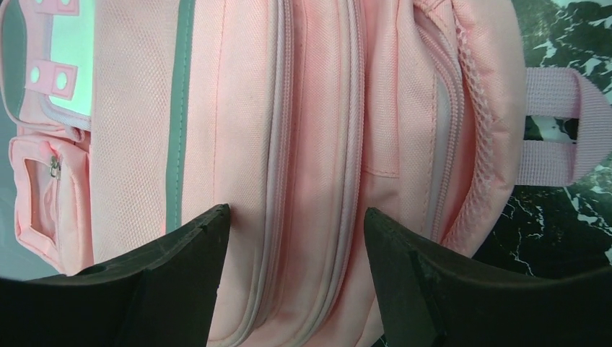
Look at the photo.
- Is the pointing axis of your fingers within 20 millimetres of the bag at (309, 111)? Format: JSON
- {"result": false}
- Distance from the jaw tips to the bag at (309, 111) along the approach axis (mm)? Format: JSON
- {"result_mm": 32}
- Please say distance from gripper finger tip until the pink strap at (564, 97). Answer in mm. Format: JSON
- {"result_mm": 155}
